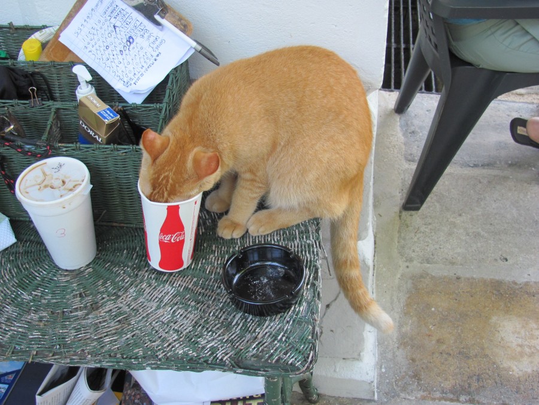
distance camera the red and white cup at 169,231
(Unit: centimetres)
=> 97.4
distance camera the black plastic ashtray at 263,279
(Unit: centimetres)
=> 101.4
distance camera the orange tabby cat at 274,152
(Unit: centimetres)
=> 111.3
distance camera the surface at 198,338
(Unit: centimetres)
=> 95.2
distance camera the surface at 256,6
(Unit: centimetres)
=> 120.6
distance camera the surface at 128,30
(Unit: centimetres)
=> 114.8
